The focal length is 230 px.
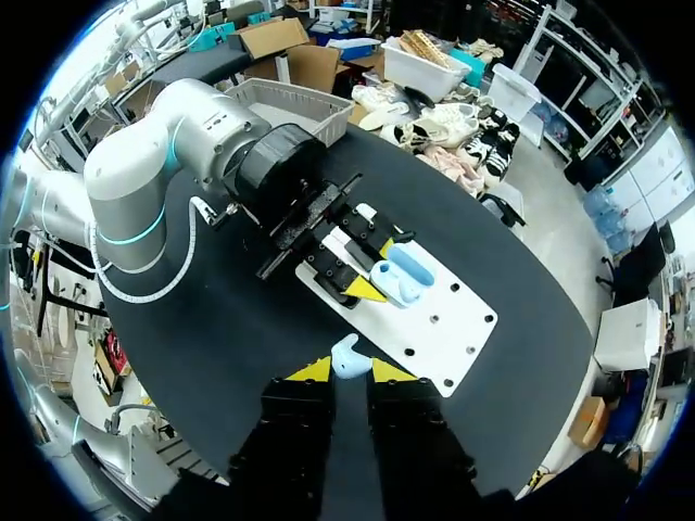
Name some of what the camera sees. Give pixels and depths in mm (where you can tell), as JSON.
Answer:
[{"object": "open case", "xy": [404, 274], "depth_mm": 191}, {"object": "earbud", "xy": [345, 357]}]

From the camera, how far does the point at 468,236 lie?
0.369 metres

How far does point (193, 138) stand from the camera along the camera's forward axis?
0.148 m

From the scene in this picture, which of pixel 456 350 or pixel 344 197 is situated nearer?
pixel 344 197

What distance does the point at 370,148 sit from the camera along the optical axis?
418 mm

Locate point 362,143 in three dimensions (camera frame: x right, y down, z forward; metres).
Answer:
(0.021, -0.267, 0.421)

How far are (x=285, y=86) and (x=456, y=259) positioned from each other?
0.529 meters

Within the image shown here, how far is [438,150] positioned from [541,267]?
52.6 cm

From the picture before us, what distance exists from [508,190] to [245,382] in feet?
6.071

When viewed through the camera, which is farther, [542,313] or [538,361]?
[542,313]

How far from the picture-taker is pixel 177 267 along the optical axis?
32.5 centimetres

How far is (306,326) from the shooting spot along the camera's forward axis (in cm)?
31.2

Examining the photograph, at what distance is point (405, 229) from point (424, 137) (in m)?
0.506

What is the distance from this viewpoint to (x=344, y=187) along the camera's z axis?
210mm

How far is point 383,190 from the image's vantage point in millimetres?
385

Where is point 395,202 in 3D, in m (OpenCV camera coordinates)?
(0.076, -0.122, 0.379)

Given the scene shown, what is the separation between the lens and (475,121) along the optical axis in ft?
2.370

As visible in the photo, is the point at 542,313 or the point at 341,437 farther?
the point at 542,313
